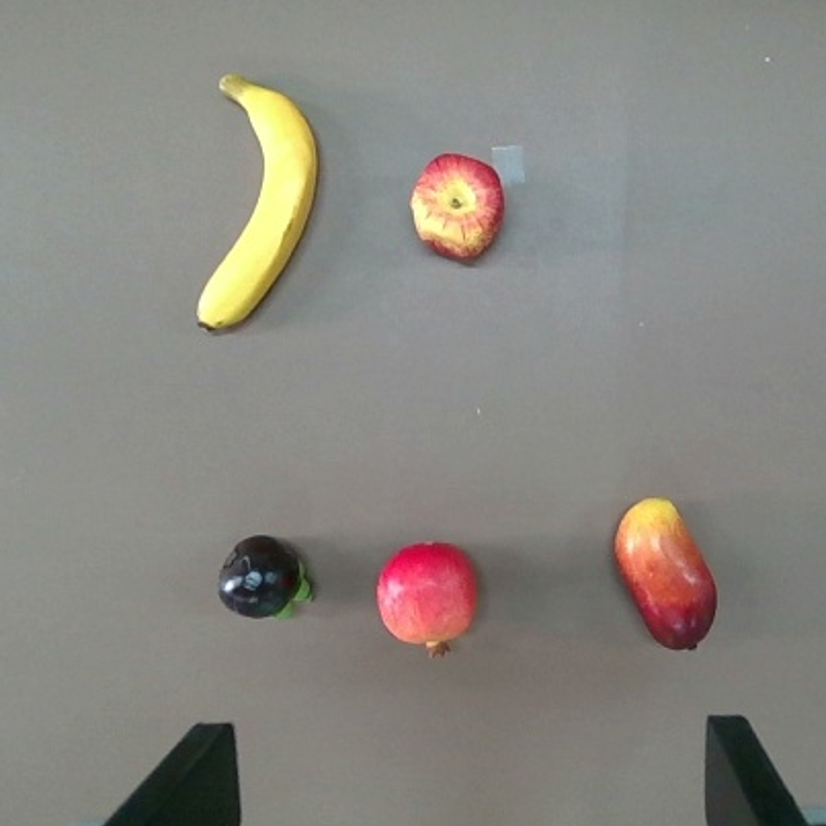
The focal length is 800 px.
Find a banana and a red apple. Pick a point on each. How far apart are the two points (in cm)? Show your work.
Banana: pixel (259, 255), depth: about 59.2 cm
Red apple: pixel (460, 187), depth: about 56.3 cm
Offset across the image: about 15.8 cm
Depth offset = 59.2 - 56.3 = 2.9 cm
Total distance = sqrt(offset across the image^2 + depth offset^2) = sqrt(15.8^2 + 2.9^2) = 16.1 cm
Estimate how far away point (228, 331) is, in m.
0.624
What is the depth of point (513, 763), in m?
0.669
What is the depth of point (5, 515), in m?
0.638
